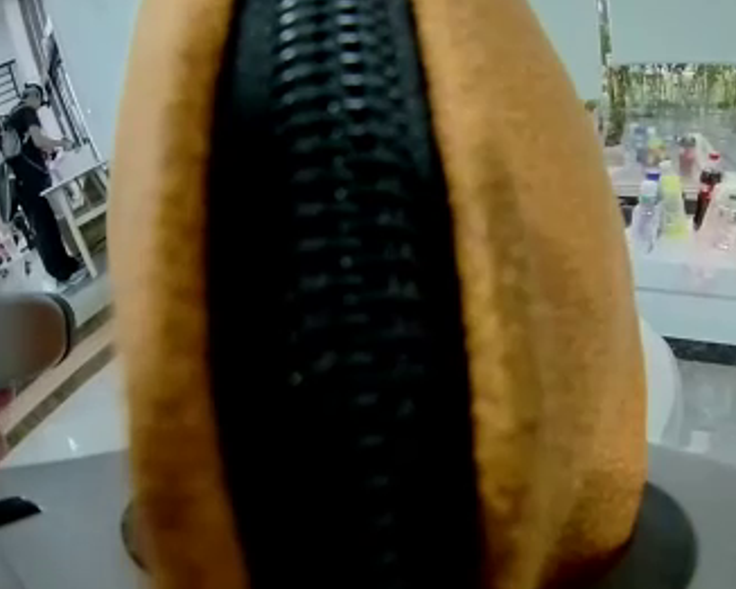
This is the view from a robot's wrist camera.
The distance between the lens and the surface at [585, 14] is 59cm.
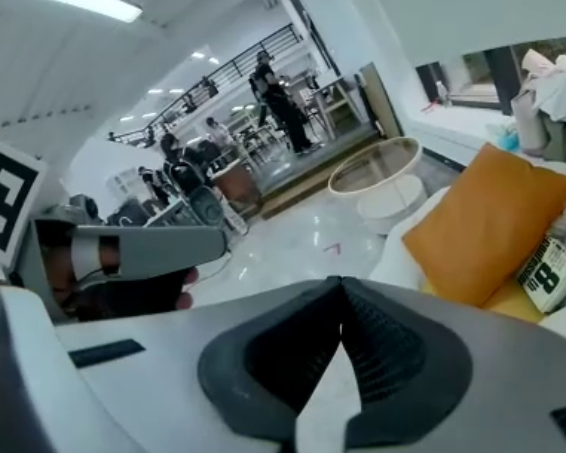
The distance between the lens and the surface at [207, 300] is 224cm.
